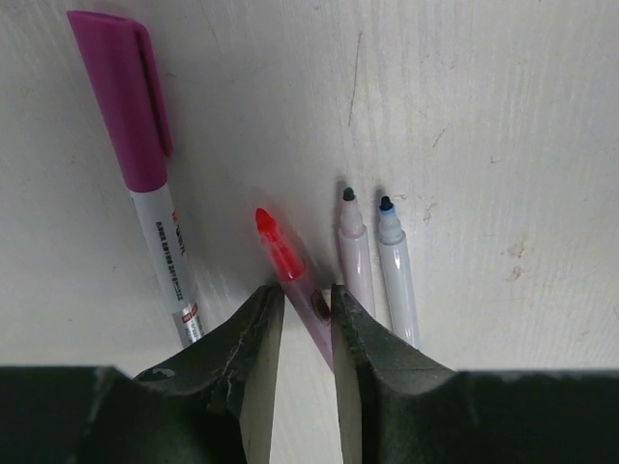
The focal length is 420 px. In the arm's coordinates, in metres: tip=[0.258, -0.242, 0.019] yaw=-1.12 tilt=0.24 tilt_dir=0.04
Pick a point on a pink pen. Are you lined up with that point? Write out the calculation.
Pink pen: at (291, 266)
Where the gripper would land: (304, 287)
Error right in the image ~ -0.004 m
Error up in the image ~ 0.013 m
Image right, in the arm's axes = (cos(yaw), sin(yaw)) = (cos(-1.12), sin(-1.12)) = (0.436, -0.900)
Image up, in the arm's axes = (-sin(yaw), cos(yaw)) = (0.900, 0.436)
Move = error right * image right + error up * image up = -0.004 * (0.436, -0.900) + 0.013 * (0.900, 0.436) = (0.010, 0.009) m
Target = tip + move = (0.258, -0.242) + (0.010, 0.009) = (0.268, -0.233) m
Length of the move = sqrt(0.010**2 + 0.009**2) = 0.013 m
Lined up (within 0.02 m)? 0.013 < 0.02, so yes
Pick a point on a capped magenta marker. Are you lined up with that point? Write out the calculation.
Capped magenta marker: at (139, 145)
Where the gripper would land: (304, 287)
Error right in the image ~ -0.041 m
Error up in the image ~ 0.061 m
Image right, in the arm's axes = (cos(yaw), sin(yaw)) = (cos(-1.12), sin(-1.12)) = (0.436, -0.900)
Image up, in the arm's axes = (-sin(yaw), cos(yaw)) = (0.900, 0.436)
Move = error right * image right + error up * image up = -0.041 * (0.436, -0.900) + 0.061 * (0.900, 0.436) = (0.037, 0.063) m
Target = tip + move = (0.258, -0.242) + (0.037, 0.063) = (0.295, -0.179) m
Length of the move = sqrt(0.037**2 + 0.063**2) = 0.073 m
Lined up (within 0.02 m)? 0.073 >= 0.02, so no
